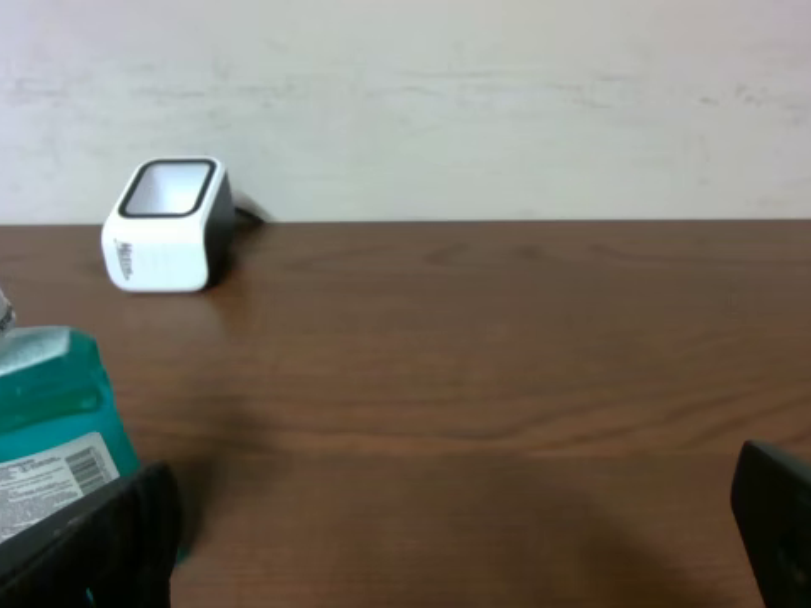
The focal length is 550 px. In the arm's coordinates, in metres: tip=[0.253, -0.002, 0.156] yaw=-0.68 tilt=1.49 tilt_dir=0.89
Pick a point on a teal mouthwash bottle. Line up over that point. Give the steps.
Teal mouthwash bottle: at (17, 441)
Where the gripper would land: below the image
Error right in the image ≈ -0.148 m
Error up in the image ≈ 0.073 m
Image right, in the arm's axes = (cos(yaw), sin(yaw)) = (cos(-0.68), sin(-0.68)) = (0.778, -0.629)
Image up, in the arm's axes = (-sin(yaw), cos(yaw)) = (0.629, 0.778)
Move = error right * image right + error up * image up = -0.148 * (0.778, -0.629) + 0.073 * (0.629, 0.778) = (-0.069, 0.150) m
Target = tip + move = (0.253, -0.002) + (-0.069, 0.150) = (0.184, 0.148) m
Length of the move = sqrt((-0.069)^2 + 0.150^2) = 0.165 m
Lined up before the move (within 0.02 m)? 0.165 >= 0.02, so no
